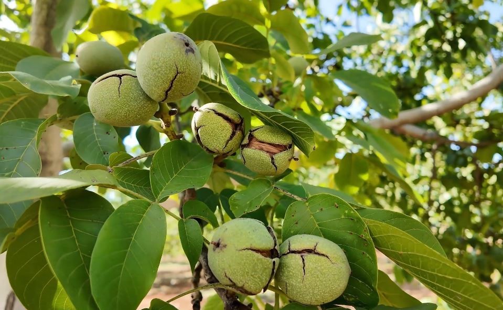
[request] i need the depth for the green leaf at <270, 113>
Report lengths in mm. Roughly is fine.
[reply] I'd say 317 mm.
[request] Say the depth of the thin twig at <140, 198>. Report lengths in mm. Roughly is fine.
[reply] It's about 318 mm away.
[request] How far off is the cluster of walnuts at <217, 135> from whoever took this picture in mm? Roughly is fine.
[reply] That's 339 mm.
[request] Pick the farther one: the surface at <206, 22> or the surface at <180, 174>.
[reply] The surface at <206, 22> is more distant.
